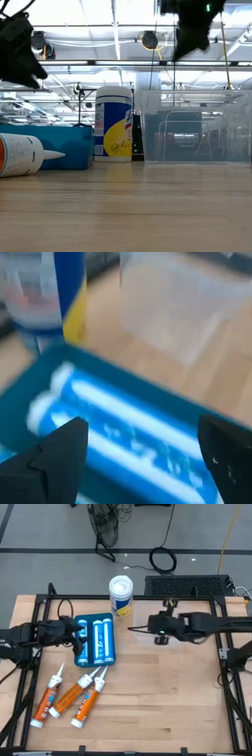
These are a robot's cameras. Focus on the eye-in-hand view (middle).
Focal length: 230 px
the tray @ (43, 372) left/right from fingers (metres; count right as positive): -0.104
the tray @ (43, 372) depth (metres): 0.276
